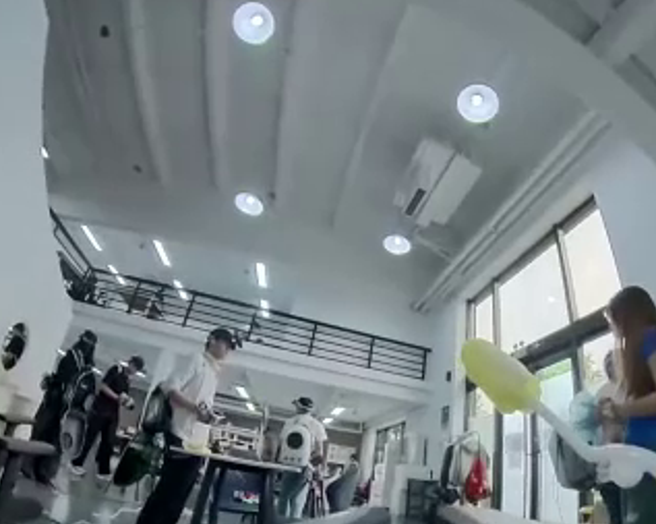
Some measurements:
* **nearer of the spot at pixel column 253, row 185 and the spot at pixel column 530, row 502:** the spot at pixel column 530, row 502
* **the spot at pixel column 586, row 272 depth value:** 3.04 m
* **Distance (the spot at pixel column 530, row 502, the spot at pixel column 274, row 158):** 7.10 m
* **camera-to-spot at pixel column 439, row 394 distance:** 5.14 m
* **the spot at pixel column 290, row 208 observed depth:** 7.11 m
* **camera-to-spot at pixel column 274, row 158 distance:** 6.39 m
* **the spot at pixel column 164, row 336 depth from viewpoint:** 5.61 m
